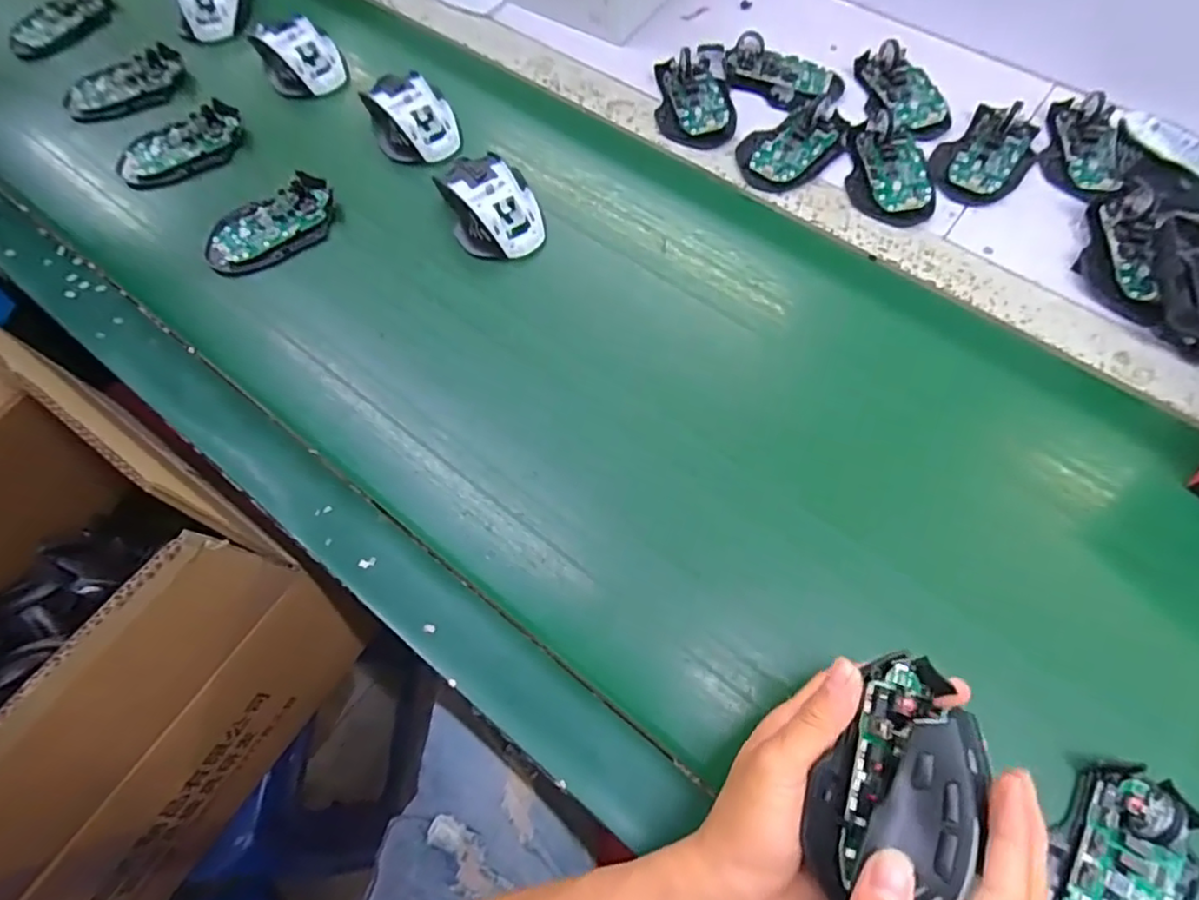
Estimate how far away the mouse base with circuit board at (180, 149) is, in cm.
56.7
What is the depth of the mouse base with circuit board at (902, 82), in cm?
57.2
